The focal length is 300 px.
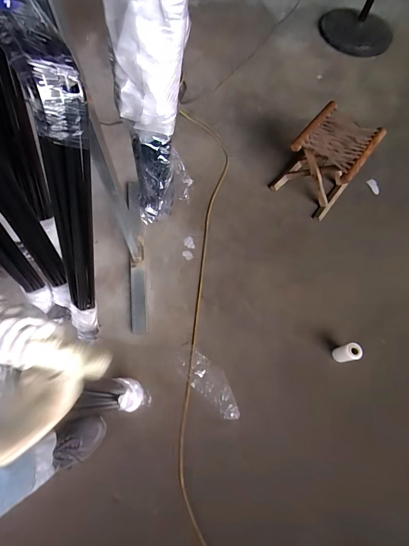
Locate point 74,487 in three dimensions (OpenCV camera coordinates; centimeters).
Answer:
(-36.9, 60.7, 86.1)

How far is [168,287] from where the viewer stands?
1085mm

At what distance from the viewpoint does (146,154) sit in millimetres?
385

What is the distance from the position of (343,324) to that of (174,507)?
719mm

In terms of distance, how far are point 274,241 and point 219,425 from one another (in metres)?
0.662

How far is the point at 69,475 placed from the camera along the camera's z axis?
0.870 meters

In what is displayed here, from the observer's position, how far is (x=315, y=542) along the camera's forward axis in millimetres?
833

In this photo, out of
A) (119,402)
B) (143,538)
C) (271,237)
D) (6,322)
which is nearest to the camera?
(6,322)

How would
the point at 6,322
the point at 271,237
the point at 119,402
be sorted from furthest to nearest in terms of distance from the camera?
the point at 271,237 > the point at 119,402 > the point at 6,322

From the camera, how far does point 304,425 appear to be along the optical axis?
971 millimetres

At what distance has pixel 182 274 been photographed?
1104mm

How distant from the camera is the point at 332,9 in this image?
146.9 cm

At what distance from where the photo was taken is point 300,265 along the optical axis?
3.485 ft

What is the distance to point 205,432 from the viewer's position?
916 millimetres

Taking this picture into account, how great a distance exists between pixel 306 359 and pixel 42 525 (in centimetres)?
92.5

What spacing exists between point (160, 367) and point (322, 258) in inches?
25.66

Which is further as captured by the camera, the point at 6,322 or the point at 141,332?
the point at 141,332

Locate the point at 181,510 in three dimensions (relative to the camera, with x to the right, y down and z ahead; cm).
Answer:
(-6.2, 65.2, 83.3)

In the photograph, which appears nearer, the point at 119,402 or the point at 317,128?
the point at 119,402

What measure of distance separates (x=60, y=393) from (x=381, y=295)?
91.9cm

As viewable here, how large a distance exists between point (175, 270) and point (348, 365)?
0.667 m

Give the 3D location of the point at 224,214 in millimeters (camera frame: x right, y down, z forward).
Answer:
(80, -233, 1203)

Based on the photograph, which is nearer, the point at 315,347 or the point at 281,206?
the point at 315,347
